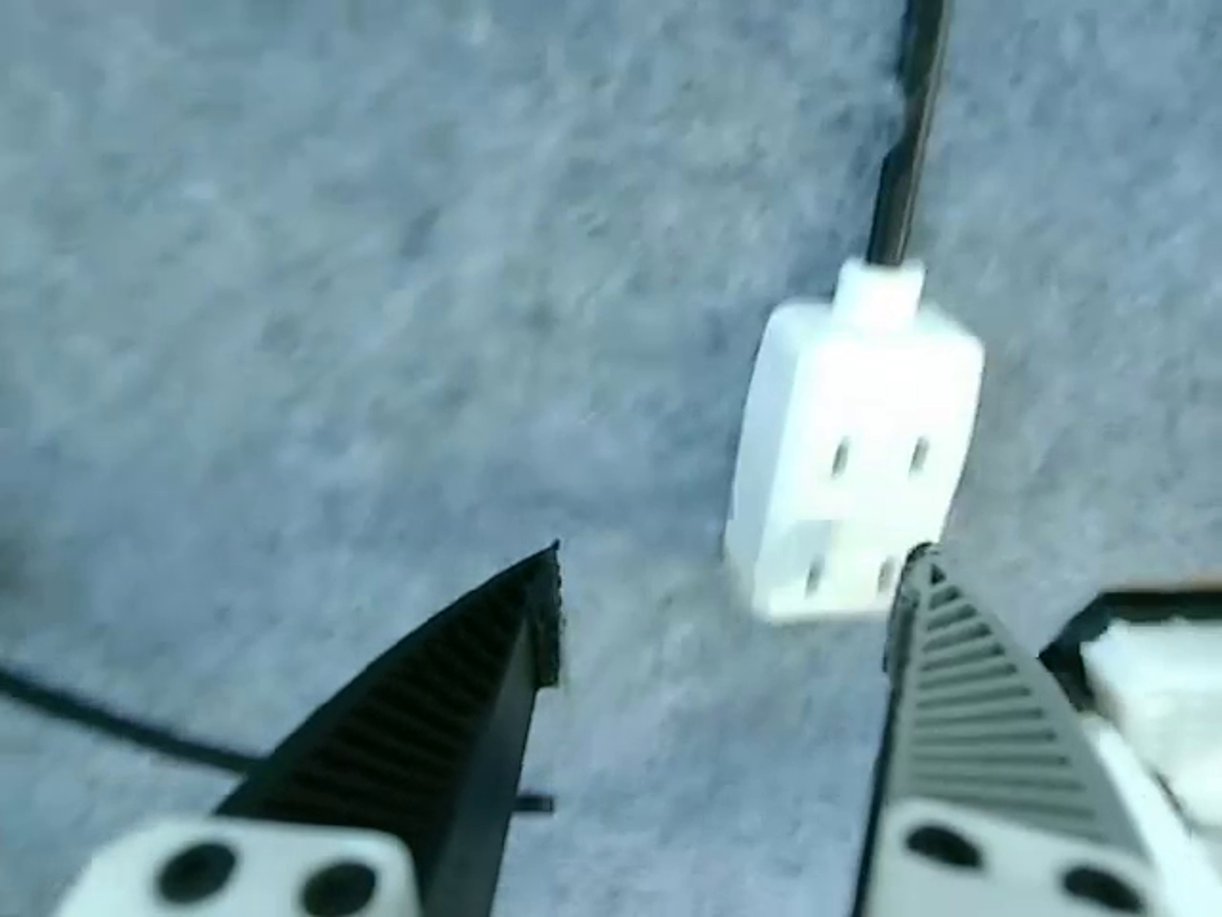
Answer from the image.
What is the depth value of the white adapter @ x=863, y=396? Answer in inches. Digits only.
4.9
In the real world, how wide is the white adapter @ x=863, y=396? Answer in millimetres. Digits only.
34
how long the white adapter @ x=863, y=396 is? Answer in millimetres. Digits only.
58
